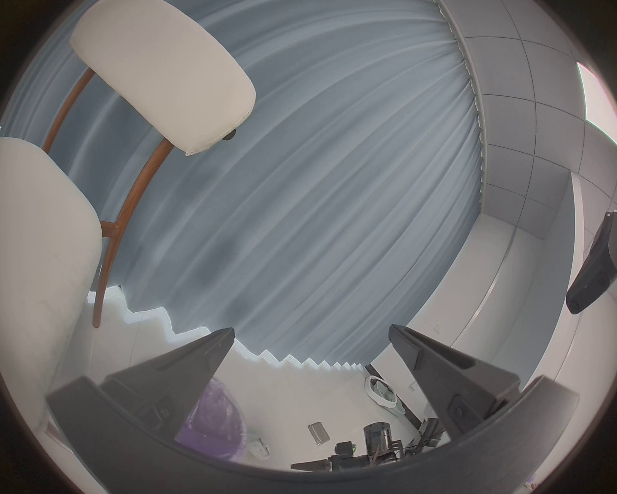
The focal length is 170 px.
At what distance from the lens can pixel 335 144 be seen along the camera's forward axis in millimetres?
508

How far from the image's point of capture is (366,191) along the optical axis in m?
0.633

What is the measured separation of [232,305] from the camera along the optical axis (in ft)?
2.130

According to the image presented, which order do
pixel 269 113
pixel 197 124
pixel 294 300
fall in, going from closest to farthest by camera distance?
pixel 197 124 < pixel 269 113 < pixel 294 300

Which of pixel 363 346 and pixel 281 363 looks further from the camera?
pixel 363 346

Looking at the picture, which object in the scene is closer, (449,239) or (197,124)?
(197,124)

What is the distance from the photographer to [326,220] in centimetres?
64.4

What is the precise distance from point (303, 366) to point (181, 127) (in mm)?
1328

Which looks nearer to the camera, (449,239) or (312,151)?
(312,151)

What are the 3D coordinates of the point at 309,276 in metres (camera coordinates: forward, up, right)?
(0.745, -0.129, 0.005)

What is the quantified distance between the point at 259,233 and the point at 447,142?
1.231 metres

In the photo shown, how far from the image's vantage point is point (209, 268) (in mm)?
502

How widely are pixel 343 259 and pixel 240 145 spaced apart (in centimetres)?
59.4

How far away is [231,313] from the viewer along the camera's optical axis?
2.102 feet

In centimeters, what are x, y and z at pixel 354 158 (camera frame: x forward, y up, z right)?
(60.9, 36.3, 18.5)

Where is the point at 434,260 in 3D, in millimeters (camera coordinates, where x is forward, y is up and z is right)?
(1262, -110, 1118)

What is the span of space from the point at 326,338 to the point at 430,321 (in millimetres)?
1472

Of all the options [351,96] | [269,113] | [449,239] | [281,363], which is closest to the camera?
[269,113]

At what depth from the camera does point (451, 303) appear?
1520 mm

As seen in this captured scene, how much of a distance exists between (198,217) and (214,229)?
97 mm

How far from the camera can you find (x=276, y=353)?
0.836m

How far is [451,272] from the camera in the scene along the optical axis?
165.3 centimetres

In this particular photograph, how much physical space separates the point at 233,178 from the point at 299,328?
755mm
